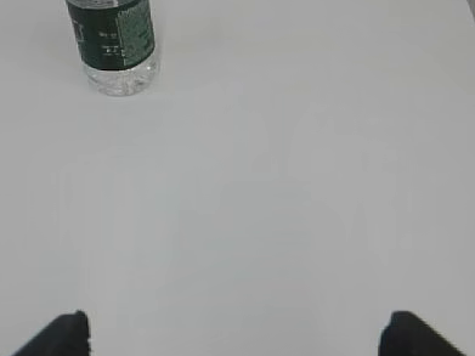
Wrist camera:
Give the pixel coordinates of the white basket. Can't see any white basket.
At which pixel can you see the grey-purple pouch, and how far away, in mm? Not found.
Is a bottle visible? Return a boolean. True
